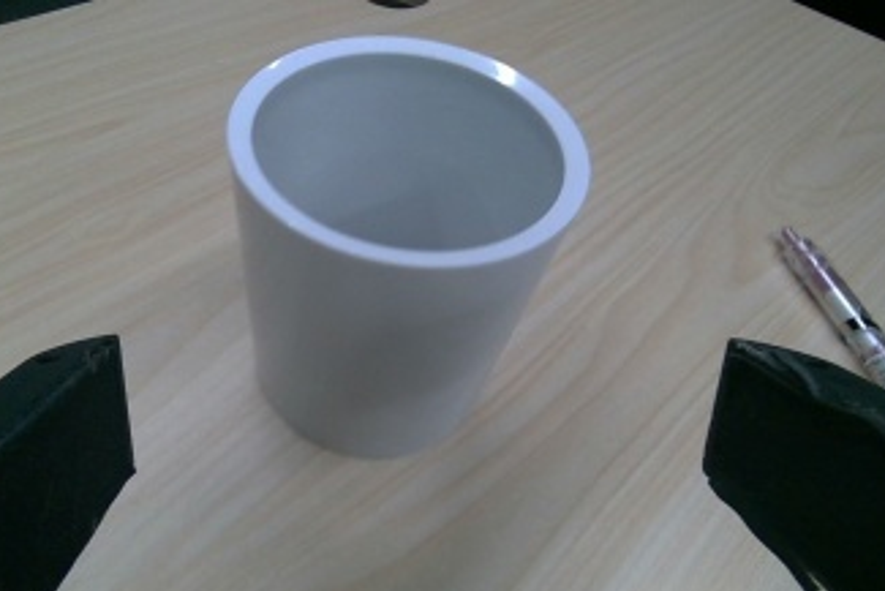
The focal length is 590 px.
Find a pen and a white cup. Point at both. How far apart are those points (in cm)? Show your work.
Pen: at (864, 336), depth ≈ 23.2 cm
White cup: at (409, 156), depth ≈ 18.5 cm
Difference across the image ≈ 19.3 cm
Depth difference = 23.2 - 18.5 = 4.7 cm
Straight-line distance = √(difference across the image² + depth difference²) = √(19.3² + 4.7²) = 19.9 cm
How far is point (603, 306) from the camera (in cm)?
24.0
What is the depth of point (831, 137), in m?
0.330
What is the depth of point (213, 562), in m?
0.170
